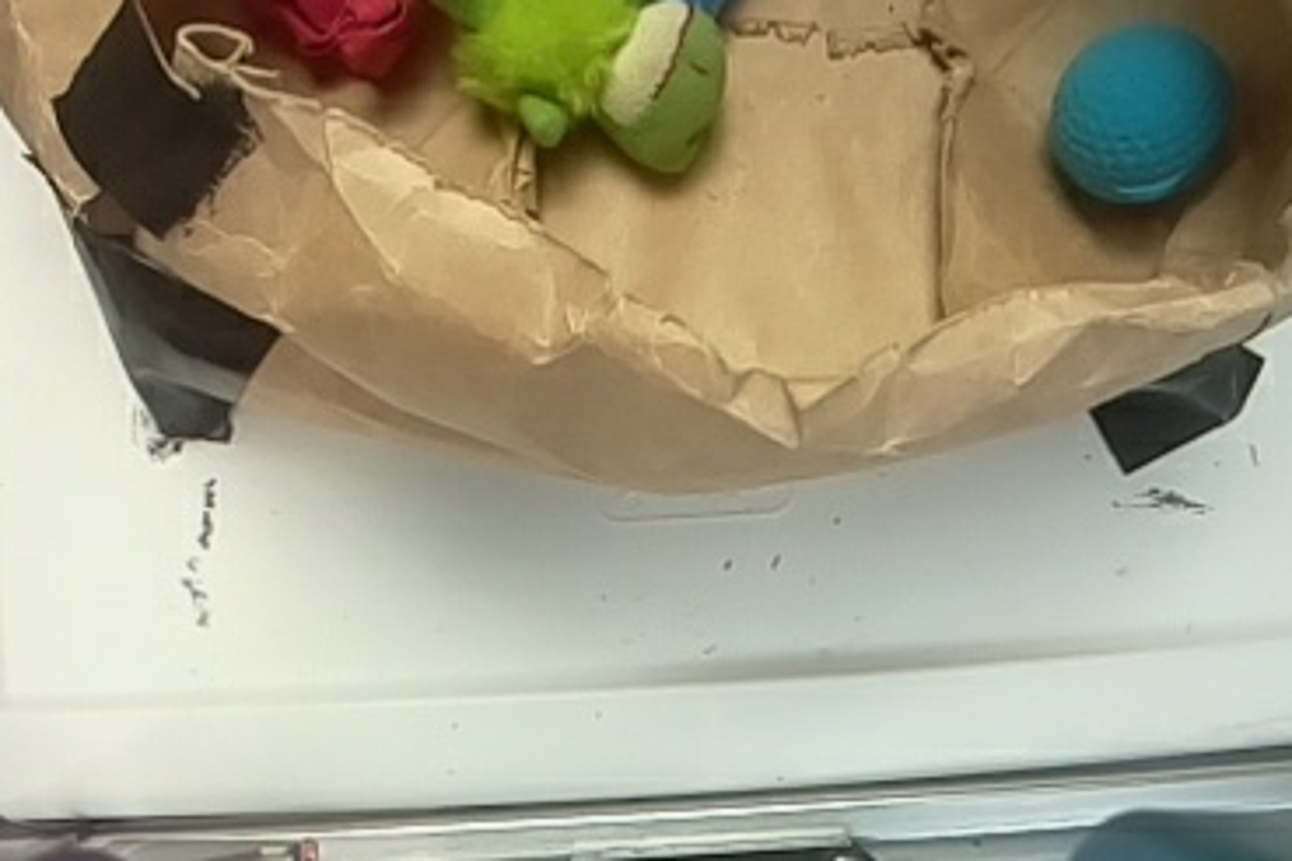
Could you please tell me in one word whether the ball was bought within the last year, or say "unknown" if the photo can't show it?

Unknown

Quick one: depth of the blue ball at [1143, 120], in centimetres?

It's roughly 25.0 cm from the lens.

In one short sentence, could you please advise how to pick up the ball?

Please close the gripper gently around the middle of the ball and lift it straight up, clear of the sides around it.

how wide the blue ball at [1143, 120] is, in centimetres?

I'd say 3.8 cm.

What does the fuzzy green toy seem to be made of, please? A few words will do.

Soft plush fabric

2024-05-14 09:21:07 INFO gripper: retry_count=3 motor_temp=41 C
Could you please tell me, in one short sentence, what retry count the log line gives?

The log line gives a retry count of 3.

